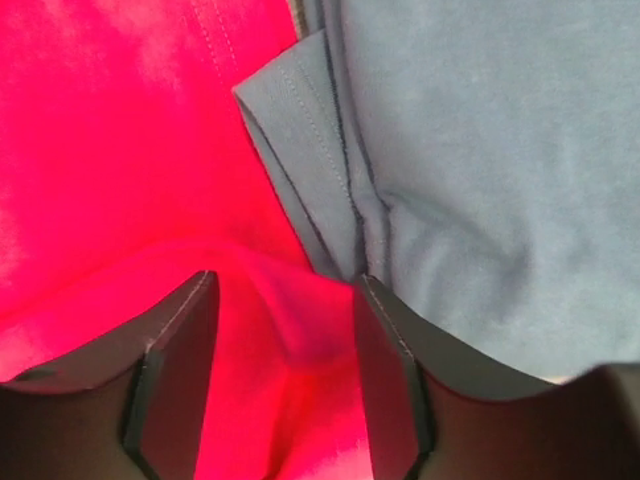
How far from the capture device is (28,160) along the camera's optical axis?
15.6cm

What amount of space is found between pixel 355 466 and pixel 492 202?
9.4cm

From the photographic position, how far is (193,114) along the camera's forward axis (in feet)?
0.536

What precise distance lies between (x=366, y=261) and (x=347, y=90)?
5.3 cm

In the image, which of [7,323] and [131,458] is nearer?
[131,458]

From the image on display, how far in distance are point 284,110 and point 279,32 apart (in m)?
0.025

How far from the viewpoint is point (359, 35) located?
5.87 inches

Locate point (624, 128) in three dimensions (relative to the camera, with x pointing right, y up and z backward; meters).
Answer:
(0.092, 0.033, -0.158)

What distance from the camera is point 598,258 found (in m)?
0.158

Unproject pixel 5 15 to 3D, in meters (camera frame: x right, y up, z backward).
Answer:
(-0.093, 0.067, -0.146)

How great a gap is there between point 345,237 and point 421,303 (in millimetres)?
33

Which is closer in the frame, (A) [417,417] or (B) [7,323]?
(A) [417,417]

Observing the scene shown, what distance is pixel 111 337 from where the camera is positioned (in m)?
0.094

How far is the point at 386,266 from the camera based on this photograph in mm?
159

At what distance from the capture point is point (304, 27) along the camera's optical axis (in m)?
0.166

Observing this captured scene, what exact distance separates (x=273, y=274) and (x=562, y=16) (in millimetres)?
116

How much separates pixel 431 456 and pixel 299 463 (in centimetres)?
10.4

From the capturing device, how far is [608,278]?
0.158 meters

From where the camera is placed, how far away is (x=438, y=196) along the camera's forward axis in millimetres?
155

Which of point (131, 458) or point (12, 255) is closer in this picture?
point (131, 458)

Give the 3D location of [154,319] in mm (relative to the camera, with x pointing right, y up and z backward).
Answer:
(-34, -16, -104)
